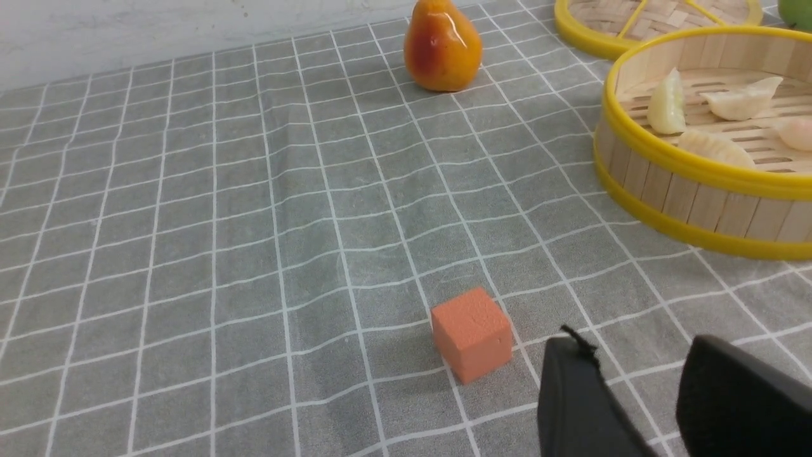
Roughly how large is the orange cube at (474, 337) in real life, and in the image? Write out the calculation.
Physical size ≈ 5.0 cm
Edges: (454, 297), (492, 371)
Apparent size = √((492 - 454)² + (371 - 297)²) = 83 px
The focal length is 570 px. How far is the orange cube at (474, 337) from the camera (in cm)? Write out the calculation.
Distance = focal length × physical size / apparent size = 570 × 5.0 / 83 = 34.3 cm
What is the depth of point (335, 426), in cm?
34.0
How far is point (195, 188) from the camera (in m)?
0.530
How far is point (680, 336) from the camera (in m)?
0.354
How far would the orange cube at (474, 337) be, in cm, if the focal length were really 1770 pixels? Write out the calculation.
Distance = focal length × physical size / apparent size = 1770 × 5.0 / 83 = 106.6 cm
